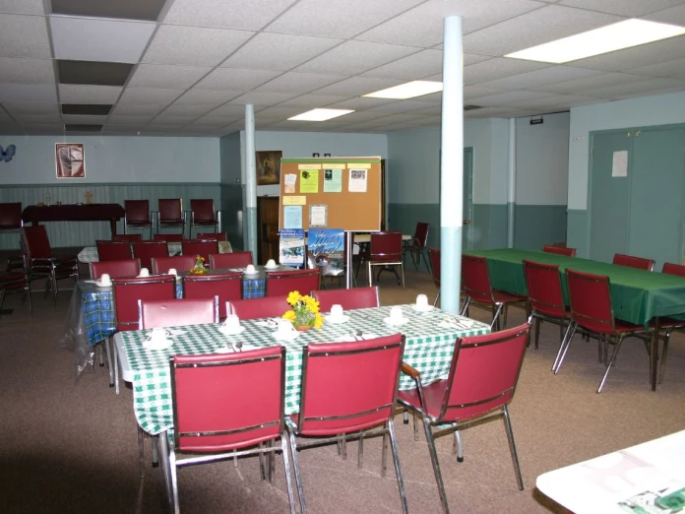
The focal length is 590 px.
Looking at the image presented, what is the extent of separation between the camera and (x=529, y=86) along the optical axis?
22.0 feet

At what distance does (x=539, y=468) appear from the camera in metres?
3.41

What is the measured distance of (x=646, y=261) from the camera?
570 centimetres

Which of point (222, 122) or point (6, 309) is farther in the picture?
point (222, 122)

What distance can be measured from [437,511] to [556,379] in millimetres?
2402

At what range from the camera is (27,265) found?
7.88m

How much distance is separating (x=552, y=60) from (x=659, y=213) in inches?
118

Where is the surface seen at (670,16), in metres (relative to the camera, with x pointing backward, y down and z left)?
(-3.93, -1.59, -2.17)

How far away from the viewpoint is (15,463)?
11.3ft

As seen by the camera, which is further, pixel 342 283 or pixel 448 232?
pixel 342 283

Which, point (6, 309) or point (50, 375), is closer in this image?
point (50, 375)

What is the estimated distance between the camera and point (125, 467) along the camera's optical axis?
340cm

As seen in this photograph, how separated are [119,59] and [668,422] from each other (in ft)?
16.9

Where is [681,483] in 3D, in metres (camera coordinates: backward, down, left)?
(-1.35, 0.51, -0.77)

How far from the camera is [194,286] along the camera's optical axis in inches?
191

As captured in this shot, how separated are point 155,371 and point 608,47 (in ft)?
14.3

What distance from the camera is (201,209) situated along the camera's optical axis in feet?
41.2

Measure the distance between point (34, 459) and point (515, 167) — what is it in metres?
8.45

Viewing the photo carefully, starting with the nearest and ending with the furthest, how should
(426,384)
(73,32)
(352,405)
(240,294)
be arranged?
(352,405) → (426,384) → (73,32) → (240,294)

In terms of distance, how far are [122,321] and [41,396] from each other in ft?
2.72

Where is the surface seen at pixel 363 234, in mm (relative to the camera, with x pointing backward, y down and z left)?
(-10449, -390, -372)

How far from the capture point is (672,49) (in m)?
4.86

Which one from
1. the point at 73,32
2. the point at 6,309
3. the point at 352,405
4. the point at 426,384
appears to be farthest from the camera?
the point at 6,309
